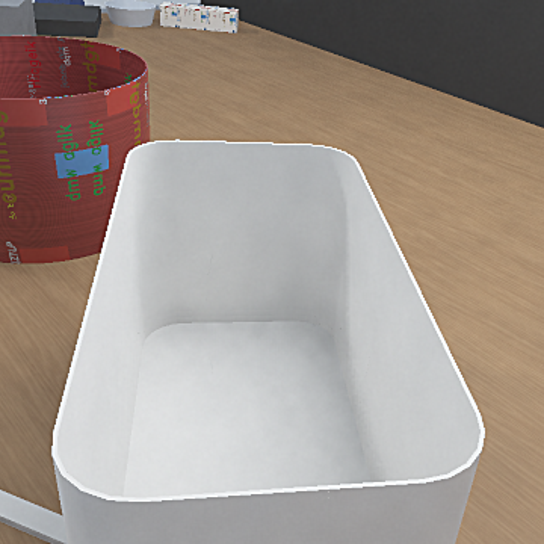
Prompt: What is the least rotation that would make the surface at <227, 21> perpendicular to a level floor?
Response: 1°

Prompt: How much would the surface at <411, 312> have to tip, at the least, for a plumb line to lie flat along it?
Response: 0°

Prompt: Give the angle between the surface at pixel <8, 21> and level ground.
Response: 90°

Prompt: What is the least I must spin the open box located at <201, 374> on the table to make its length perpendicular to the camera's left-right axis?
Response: 6°

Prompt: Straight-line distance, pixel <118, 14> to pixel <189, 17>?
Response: 142 mm

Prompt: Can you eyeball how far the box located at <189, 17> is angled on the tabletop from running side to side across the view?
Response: 4°

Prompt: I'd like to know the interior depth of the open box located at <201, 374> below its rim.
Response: 151 mm

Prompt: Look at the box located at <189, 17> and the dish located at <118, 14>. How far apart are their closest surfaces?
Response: 11 mm

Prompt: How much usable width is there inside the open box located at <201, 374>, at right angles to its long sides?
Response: 146 mm

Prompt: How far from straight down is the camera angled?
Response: 59°

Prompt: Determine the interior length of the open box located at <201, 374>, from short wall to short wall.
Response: 299 mm

